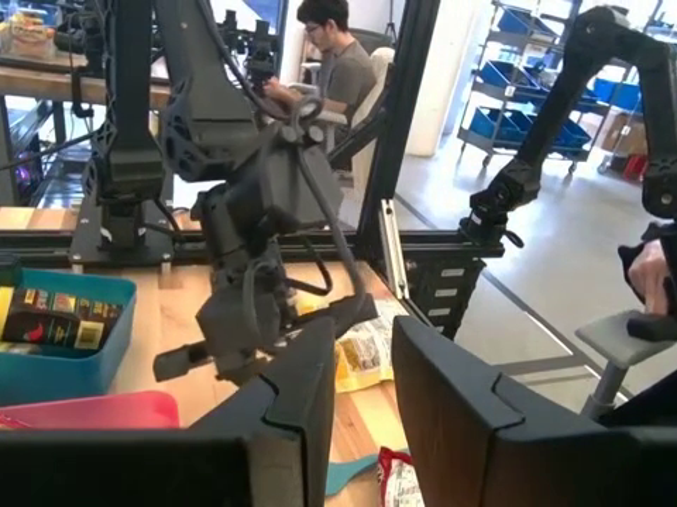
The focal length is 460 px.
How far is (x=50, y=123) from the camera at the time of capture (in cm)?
264.8

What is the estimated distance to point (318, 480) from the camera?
7.1cm

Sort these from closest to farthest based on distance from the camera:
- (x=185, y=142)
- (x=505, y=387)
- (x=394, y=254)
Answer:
(x=505, y=387)
(x=185, y=142)
(x=394, y=254)

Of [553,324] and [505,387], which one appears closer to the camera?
[505,387]

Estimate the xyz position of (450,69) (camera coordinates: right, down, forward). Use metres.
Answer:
(0.944, -1.554, 3.880)

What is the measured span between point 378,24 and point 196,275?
3974mm

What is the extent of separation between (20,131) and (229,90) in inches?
85.02

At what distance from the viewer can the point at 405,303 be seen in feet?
2.087

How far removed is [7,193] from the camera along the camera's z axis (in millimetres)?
1679

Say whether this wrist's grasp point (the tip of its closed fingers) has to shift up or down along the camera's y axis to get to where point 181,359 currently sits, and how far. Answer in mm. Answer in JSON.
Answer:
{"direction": "down", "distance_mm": 63}

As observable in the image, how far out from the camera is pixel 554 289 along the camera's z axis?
268.8 centimetres

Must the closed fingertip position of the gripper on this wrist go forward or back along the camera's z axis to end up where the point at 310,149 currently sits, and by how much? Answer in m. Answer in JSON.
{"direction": "forward", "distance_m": 0.217}

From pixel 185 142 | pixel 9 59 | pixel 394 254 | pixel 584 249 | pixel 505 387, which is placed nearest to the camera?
pixel 505 387

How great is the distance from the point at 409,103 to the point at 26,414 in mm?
554

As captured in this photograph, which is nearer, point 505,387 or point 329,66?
point 505,387

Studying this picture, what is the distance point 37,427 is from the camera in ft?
0.986

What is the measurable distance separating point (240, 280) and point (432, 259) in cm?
51.4

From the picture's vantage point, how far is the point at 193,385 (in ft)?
1.454

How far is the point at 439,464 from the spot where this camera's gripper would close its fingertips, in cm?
3.8

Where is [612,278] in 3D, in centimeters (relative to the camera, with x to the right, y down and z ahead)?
(176.6, 15.9, 296.5)

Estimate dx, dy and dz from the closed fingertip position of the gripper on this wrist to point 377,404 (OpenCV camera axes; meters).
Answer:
(0.032, 0.134, 0.355)

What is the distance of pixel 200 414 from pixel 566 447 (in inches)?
16.42

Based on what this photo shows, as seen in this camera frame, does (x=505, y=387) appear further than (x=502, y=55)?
No

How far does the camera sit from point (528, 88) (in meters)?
4.060

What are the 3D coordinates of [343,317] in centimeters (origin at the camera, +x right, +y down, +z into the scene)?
(0.3, 4.8, 34.0)

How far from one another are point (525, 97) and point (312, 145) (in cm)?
435.0

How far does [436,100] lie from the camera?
3.965 m
